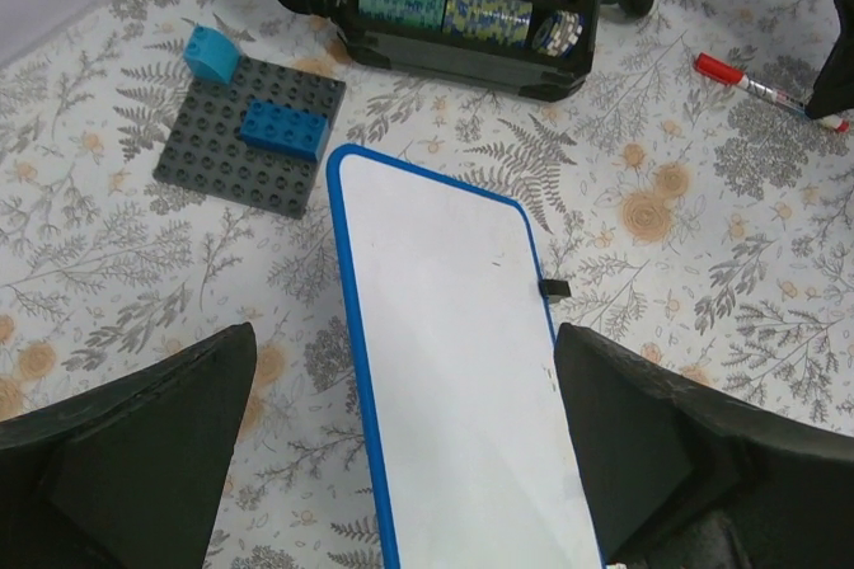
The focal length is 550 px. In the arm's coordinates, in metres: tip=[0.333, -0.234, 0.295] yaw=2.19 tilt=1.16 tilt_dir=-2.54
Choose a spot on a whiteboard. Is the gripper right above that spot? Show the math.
Whiteboard: pixel (479, 495)
Spot straight below the gripper: (397, 375)
Offset right in the image ≈ 0.043 m
Offset up in the image ≈ -0.058 m
Image right, in the arm's axes = (cos(yaw), sin(yaw)) = (cos(2.19), sin(2.19)) = (-0.580, 0.814)
Image up, in the arm's axes = (-sin(yaw), cos(yaw)) = (-0.814, -0.580)
Move = offset right × image right + offset up × image up = 0.043 × (-0.580, 0.814) + (-0.058) × (-0.814, -0.580) = (0.022, 0.069) m
Target = tip + move = (0.333, -0.234) + (0.022, 0.069) = (0.355, -0.165) m
Length of the move = √(0.022² + 0.069²) = 0.072 m
Lined up (within 0.02 m)? 0.072 ≥ 0.02, so no
